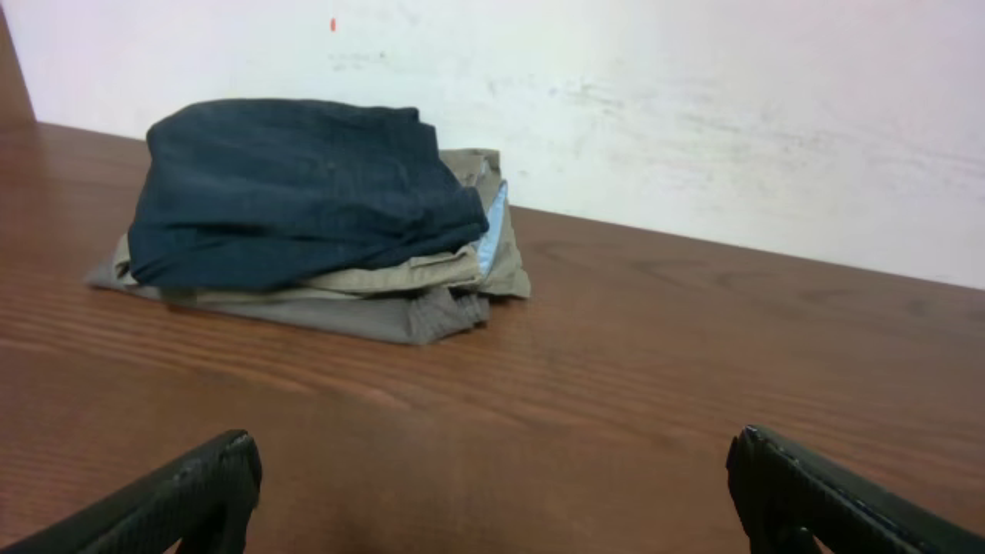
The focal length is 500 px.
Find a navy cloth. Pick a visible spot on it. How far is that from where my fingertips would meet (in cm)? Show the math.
Where the fingertips would meet: at (491, 454), depth ≈ 9.5 cm
Navy cloth: at (302, 190), depth ≈ 37.9 cm
Forward = object depth − fingertip depth = 37.9 − 9.5 = 28.4 cm
Right of the fingertips ≈ -14.7 cm
Down from the fingertips ≈ -10.1 cm
Straight-line distance = √(forward² + right² + down²) = √(28.4² + (-14.7)² + (-10.1)²) = 33.5 cm
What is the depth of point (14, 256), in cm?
37.5
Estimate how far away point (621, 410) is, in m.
0.35
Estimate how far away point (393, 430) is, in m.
0.30
